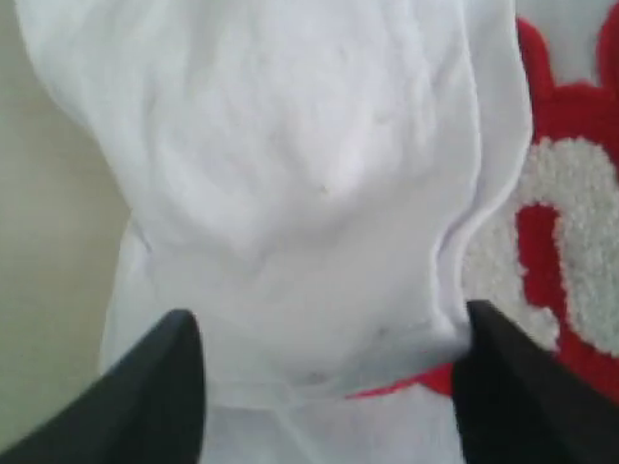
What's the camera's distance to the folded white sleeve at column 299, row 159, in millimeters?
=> Around 153 millimeters
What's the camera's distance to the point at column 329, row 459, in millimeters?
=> Around 158 millimeters
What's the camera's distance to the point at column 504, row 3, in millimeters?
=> Around 132 millimeters
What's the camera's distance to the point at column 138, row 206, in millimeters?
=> Around 179 millimeters
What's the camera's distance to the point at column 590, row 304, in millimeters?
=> Around 124 millimeters
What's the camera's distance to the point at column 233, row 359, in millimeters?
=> Around 165 millimeters
